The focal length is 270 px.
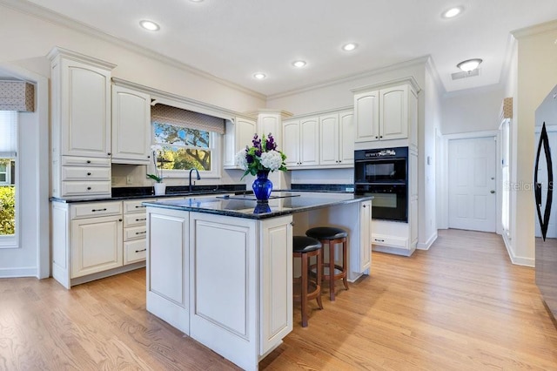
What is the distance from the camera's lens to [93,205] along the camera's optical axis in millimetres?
2836

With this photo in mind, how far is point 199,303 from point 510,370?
6.10 feet

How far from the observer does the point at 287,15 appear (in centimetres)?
300

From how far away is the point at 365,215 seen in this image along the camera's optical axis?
9.45ft

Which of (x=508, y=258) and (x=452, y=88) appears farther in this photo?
(x=452, y=88)

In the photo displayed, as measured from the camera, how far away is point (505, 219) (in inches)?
177

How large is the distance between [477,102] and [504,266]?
143 inches

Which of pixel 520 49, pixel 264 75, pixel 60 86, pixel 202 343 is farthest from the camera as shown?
pixel 264 75

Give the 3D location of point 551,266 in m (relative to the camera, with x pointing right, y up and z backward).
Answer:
(2.02, -0.60, -1.99)

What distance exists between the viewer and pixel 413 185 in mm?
3979

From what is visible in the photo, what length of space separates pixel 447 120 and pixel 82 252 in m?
6.73

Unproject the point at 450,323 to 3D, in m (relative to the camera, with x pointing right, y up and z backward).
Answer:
(1.29, -1.04, -2.03)

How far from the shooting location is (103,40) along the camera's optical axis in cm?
338

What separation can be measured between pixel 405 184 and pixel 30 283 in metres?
4.53

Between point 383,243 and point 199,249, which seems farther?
point 383,243

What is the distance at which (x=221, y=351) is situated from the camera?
1.65m

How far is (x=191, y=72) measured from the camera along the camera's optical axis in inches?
175

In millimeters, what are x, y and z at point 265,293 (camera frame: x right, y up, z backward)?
(-70, -599, -1488)

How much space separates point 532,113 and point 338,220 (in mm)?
2678

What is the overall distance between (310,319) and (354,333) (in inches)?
13.8

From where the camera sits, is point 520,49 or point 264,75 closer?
point 520,49

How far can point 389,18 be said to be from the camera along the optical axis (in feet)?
9.98

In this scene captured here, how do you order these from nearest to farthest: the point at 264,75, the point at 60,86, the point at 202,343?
the point at 202,343 → the point at 60,86 → the point at 264,75
